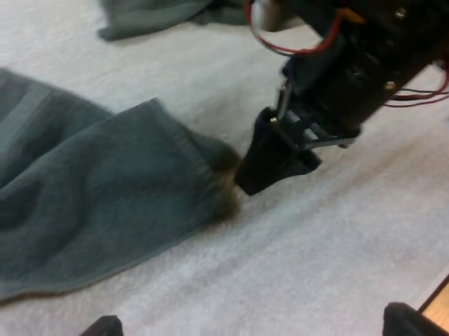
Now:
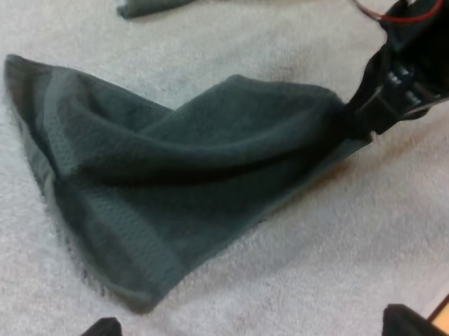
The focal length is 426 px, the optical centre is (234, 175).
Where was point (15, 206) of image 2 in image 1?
out of view
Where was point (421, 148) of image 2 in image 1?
[388, 173]
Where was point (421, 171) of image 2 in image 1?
[388, 194]
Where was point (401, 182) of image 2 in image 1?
[369, 204]
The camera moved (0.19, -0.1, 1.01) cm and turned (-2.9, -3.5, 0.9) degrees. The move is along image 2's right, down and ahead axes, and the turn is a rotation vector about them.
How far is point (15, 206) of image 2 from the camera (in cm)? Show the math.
Same point in image 1: out of view, so can't triangulate
Estimated depth: about 31.2 cm
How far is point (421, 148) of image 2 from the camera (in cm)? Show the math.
Same point in image 1: (388, 173)
Lens distortion: small
Without the rotation = (388, 173) rotated by (2.9, 3.5, -0.9) degrees = (418, 148)
Parallax in x = 418 - 421 = -3 px, too small to triangulate
Estimated depth: about 41.4 cm
